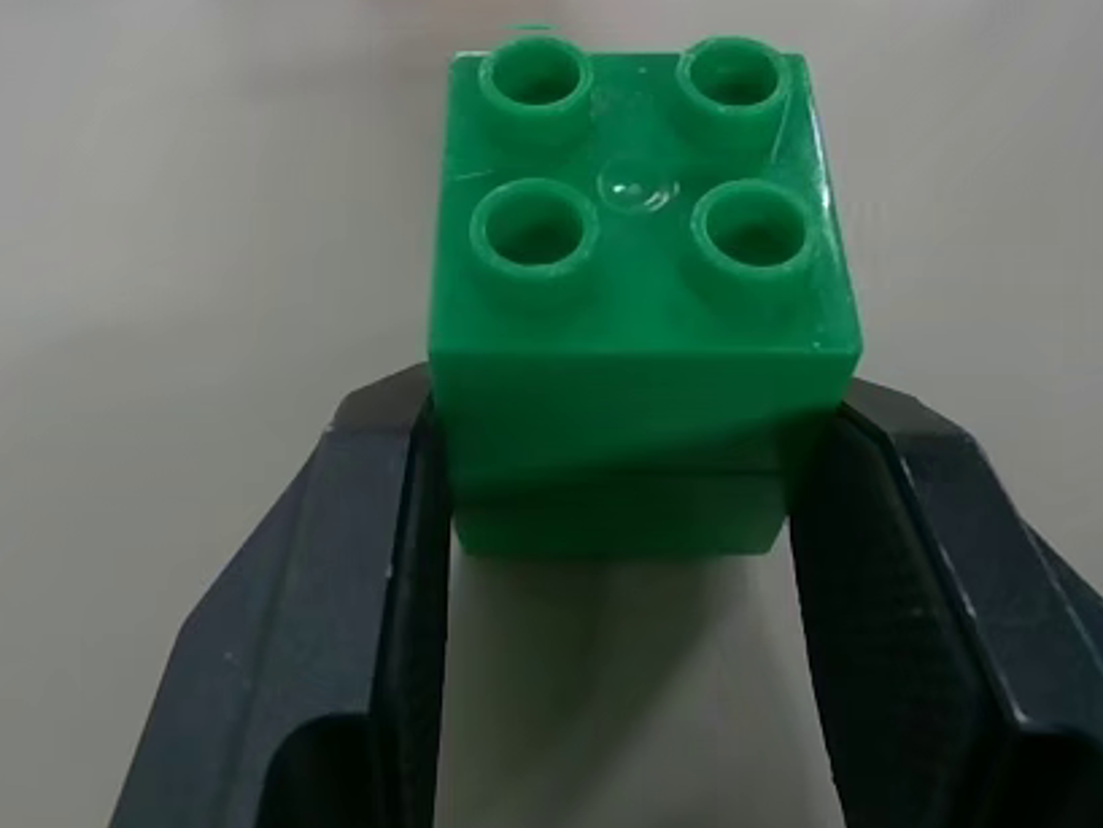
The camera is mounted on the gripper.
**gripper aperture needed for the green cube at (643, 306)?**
That'd be about 3.2 cm.

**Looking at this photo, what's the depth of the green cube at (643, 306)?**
Close to 8.0 cm.

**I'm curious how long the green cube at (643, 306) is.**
It's 4.6 cm long.

